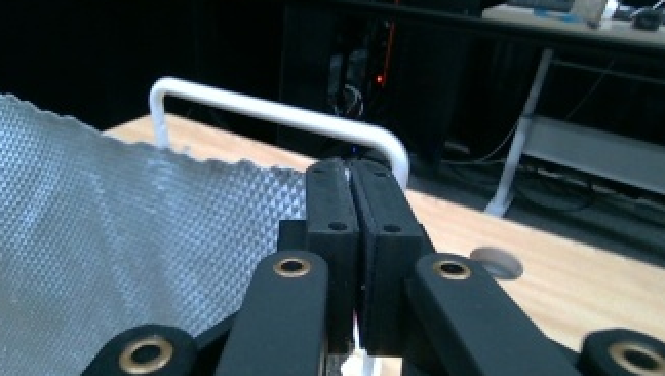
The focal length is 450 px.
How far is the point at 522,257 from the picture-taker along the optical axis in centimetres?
45.1

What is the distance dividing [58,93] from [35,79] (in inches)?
2.73

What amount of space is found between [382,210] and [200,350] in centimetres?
4.2

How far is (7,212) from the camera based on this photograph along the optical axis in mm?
166

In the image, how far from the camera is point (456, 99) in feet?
5.058

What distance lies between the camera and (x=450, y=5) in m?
1.566

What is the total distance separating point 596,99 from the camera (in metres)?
1.686

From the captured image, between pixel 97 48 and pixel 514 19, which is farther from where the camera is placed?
pixel 97 48

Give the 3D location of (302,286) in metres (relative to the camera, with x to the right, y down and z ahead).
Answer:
(-0.005, 0.015, 0.067)

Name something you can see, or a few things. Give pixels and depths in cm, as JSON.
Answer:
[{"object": "cloth", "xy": [99, 235], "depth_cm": 16.1}]

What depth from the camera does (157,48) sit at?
136.9 cm

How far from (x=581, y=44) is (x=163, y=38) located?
1150 mm

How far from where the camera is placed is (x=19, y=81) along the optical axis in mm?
1065

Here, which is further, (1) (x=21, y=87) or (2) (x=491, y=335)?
(1) (x=21, y=87)

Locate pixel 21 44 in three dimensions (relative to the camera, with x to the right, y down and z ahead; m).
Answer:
(-0.761, -0.352, 1.040)

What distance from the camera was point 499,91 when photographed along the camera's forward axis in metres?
1.884

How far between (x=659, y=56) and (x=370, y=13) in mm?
613

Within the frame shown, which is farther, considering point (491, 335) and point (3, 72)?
point (3, 72)
